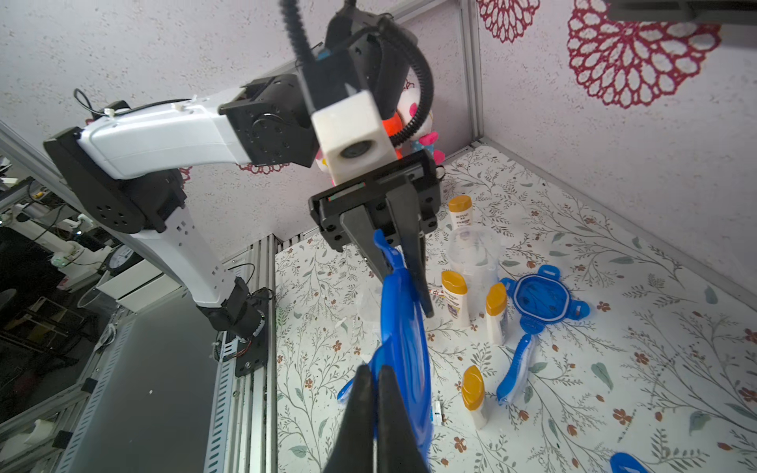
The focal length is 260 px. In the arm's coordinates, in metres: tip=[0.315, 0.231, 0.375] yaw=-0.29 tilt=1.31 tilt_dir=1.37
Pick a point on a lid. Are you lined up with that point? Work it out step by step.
Lid: at (474, 393)
Spot straight below the gripper: (377, 382)
Error right in the picture ≈ 0.034 m
Error up in the picture ≈ 0.069 m, ignoring height (the point only appears below the landing spot because of the viewpoint)
Picture right, in the arm's axes = (cos(yaw), sin(yaw)) = (cos(-0.29), sin(-0.29)) = (0.958, -0.286)
Picture up, in the arm's axes = (-sin(yaw), cos(yaw)) = (0.286, 0.958)
Move = error right * picture right + error up * picture up = 0.034 * (0.958, -0.286) + 0.069 * (0.286, 0.958) = (0.052, 0.056) m
Target = tip + move = (0.315, 0.231) + (0.052, 0.056) = (0.367, 0.287) m
Length of the move = sqrt(0.052^2 + 0.056^2) = 0.076 m
Lined up (within 0.02 m)? 0.076 >= 0.02, so no
